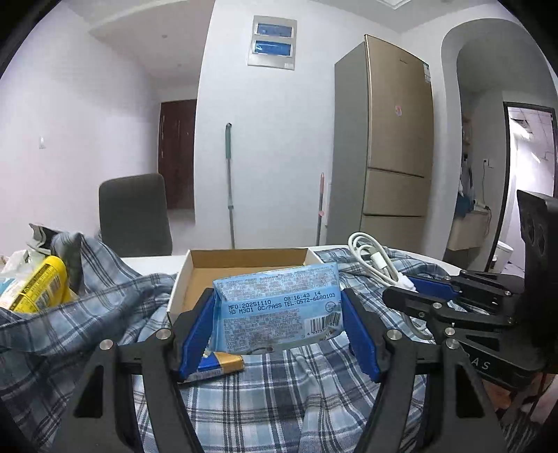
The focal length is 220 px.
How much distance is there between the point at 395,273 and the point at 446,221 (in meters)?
1.693

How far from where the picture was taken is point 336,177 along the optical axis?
141.3 cm

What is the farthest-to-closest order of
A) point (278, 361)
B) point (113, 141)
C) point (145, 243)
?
1. point (113, 141)
2. point (145, 243)
3. point (278, 361)

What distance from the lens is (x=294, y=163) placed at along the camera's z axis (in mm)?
1408

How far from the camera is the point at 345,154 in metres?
1.241

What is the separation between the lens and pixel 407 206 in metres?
1.108

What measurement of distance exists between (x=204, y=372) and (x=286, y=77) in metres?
1.597

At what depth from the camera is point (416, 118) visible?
927 mm

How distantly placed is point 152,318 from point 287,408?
0.651 feet

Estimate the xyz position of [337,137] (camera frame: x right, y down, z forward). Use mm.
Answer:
(405, -668, 1324)

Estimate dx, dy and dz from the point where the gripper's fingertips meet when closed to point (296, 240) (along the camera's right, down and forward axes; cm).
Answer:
(13.6, 0.4, 146.3)

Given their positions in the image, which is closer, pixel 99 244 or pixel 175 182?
pixel 99 244

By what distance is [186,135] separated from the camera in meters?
3.414

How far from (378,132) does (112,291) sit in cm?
119.7

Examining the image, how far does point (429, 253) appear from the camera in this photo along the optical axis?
1.374 meters

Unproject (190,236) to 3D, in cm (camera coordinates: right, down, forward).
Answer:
(-120.5, 1.8, 274.9)

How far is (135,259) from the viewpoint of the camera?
0.429 metres

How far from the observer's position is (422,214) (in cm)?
115.5

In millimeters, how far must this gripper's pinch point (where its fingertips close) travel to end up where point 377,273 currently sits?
90

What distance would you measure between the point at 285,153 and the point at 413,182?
2.790 feet

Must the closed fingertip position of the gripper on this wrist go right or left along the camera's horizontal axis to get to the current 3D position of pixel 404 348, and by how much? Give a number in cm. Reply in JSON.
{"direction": "right", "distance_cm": 4.9}

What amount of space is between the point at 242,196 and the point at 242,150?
0.314m

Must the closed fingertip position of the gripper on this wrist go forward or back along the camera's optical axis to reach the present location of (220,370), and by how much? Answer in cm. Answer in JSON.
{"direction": "forward", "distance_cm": 5.1}

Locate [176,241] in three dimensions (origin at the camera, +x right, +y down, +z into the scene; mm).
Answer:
(-1321, 85, 2555)

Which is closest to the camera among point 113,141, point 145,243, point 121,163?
point 145,243

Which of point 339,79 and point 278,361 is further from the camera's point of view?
point 339,79
